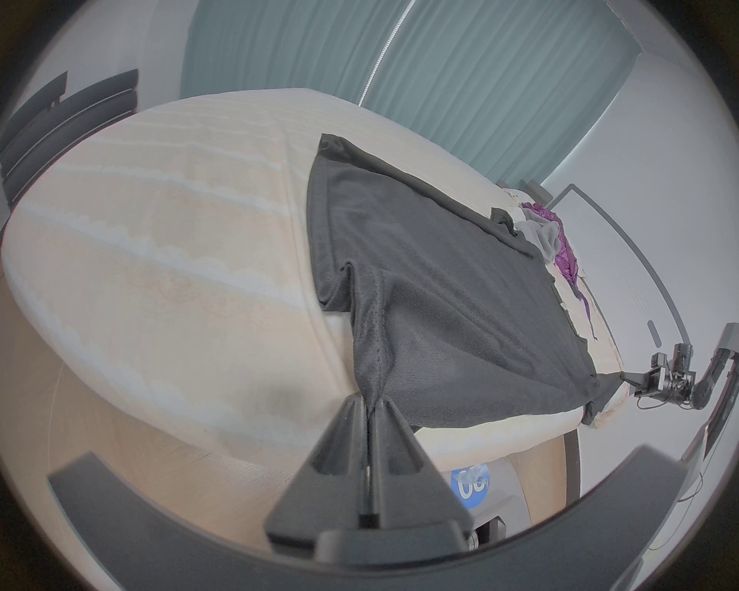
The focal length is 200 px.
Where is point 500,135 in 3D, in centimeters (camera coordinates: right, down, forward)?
(103.7, -126.4, 111.7)

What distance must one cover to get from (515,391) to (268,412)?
0.620 feet

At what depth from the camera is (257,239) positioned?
0.415 feet

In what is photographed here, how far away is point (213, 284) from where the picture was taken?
98 millimetres

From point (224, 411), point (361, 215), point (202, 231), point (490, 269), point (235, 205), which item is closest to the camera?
point (224, 411)

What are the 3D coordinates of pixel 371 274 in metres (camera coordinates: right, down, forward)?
(0.002, -0.014, 0.127)

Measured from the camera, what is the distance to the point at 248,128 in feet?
0.717

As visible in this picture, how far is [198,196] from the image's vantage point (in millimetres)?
121

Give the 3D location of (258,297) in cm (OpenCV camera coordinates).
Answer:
(-6.4, 0.1, 10.7)

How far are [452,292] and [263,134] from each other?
32.7 centimetres

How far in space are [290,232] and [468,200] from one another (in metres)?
0.448

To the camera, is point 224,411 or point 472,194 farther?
point 472,194

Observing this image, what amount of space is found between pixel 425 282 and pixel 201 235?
6.79 inches

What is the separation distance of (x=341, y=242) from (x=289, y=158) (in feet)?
0.490

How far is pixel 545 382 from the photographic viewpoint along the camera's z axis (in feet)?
0.539

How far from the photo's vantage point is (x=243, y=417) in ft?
0.249

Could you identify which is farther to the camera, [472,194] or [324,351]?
[472,194]

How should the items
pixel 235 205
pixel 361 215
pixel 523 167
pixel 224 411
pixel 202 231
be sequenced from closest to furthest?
pixel 224 411 → pixel 202 231 → pixel 235 205 → pixel 361 215 → pixel 523 167

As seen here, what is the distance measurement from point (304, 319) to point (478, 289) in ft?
0.578

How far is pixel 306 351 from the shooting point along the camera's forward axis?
0.338 ft

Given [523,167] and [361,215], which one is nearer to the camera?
[361,215]

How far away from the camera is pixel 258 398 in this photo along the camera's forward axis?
0.266ft

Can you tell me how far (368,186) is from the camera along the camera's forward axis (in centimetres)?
22.9
